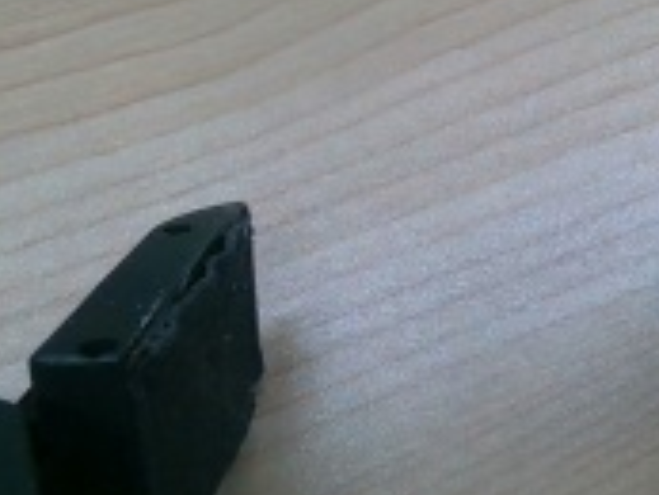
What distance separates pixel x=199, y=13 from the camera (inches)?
5.5
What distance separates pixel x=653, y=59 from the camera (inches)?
4.9
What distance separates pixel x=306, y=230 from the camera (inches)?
4.6
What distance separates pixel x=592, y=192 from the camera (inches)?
4.5
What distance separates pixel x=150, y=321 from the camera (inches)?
2.8
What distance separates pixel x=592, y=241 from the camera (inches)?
4.4
